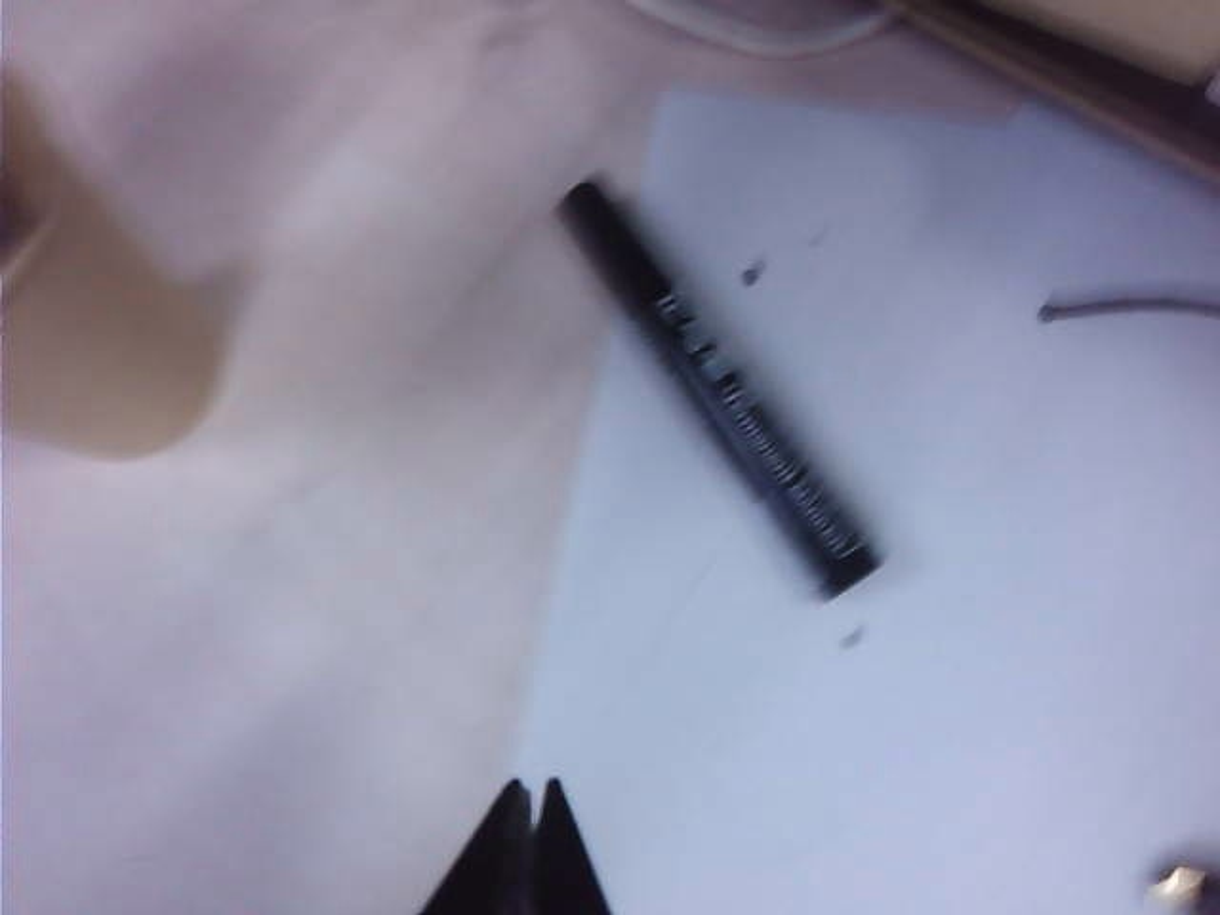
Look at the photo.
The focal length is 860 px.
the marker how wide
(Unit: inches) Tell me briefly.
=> Close to 0.7 in.
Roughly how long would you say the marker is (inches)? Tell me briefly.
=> Somewhere around 5.5 in.
